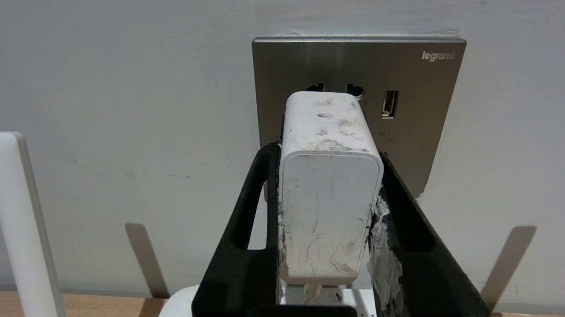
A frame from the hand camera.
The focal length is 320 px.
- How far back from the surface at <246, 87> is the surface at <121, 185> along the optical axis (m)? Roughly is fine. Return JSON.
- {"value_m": 0.04}
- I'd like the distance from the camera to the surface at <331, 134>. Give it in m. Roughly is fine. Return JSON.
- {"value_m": 0.10}
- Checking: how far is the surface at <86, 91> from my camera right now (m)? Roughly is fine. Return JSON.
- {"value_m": 0.16}
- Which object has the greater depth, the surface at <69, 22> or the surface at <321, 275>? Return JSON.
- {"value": "surface at <69, 22>"}
